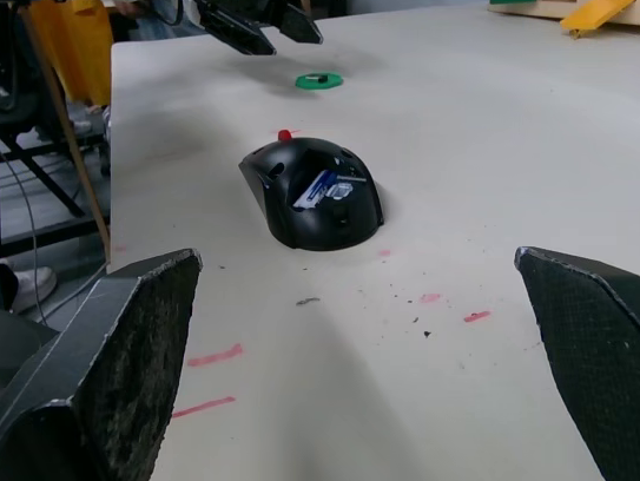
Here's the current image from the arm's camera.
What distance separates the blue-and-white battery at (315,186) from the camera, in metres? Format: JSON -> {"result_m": 0.226}
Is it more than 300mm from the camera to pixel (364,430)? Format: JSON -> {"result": false}
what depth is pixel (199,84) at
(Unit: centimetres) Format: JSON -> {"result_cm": 49.6}
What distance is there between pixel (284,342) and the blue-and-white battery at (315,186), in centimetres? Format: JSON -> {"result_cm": 8.5}
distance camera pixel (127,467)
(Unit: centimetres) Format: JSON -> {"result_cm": 6.5}
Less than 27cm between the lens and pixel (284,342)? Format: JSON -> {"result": true}
